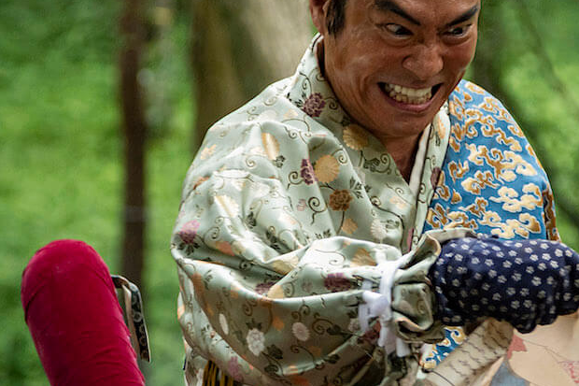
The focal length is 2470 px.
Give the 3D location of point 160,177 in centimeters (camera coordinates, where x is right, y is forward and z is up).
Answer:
(-129, 2465, 16)

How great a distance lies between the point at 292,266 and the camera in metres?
3.11

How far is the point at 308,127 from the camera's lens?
368 cm

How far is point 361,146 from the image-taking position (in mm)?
3788

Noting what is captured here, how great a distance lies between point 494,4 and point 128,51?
2.34m

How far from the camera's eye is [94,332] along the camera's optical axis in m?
4.46

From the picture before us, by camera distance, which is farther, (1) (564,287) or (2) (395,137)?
(2) (395,137)

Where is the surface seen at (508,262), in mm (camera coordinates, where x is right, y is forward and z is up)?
(255, 2869, -80)

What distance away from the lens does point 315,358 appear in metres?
3.02

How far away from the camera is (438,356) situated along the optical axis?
3758 mm

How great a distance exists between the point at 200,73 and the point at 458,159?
5.62 meters

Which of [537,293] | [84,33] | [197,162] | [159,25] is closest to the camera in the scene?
[537,293]

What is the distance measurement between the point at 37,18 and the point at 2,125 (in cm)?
161

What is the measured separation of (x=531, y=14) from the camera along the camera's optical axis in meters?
17.9

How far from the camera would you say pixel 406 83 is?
360cm

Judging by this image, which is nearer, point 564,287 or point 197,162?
point 564,287

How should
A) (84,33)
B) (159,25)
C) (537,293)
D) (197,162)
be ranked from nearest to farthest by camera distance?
(537,293) → (197,162) → (159,25) → (84,33)

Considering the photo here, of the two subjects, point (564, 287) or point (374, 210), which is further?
point (374, 210)

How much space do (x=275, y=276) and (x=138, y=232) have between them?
13.6 meters

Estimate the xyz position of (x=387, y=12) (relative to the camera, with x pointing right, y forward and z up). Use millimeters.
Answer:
(137, 3472, 253)

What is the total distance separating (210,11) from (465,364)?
21.2 ft

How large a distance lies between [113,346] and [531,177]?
88 centimetres

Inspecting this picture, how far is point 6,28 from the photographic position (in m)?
26.4
